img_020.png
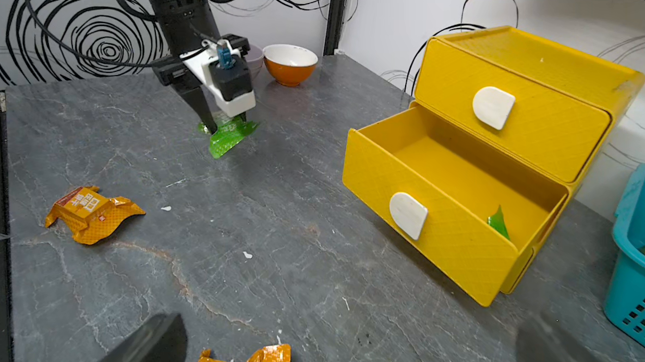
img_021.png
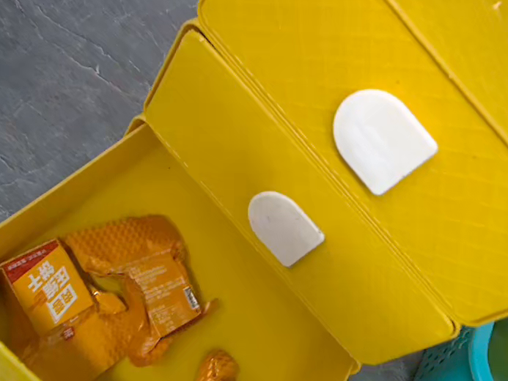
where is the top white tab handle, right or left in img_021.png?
Right
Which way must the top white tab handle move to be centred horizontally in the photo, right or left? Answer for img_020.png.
Left
